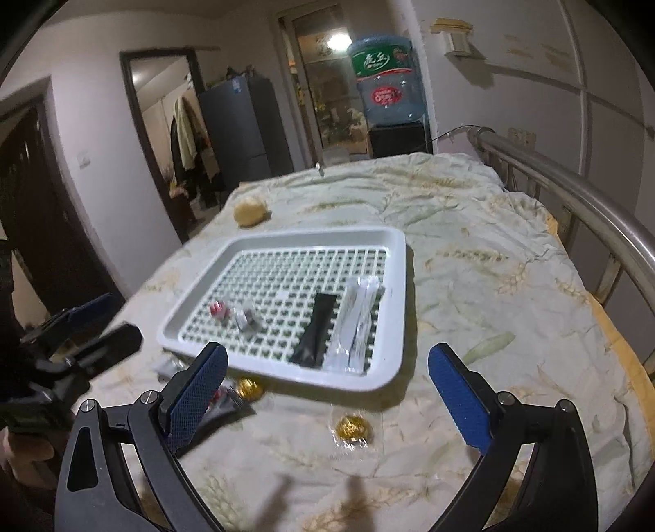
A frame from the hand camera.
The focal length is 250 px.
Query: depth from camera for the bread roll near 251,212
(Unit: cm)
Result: 55.2 centimeters
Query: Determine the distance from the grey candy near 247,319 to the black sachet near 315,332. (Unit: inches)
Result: 3.4 inches
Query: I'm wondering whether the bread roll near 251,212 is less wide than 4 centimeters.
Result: no
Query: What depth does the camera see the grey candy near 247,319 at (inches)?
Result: 11.3 inches
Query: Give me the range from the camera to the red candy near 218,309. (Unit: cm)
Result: 31.0 centimeters
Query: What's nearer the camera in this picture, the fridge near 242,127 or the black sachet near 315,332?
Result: the black sachet
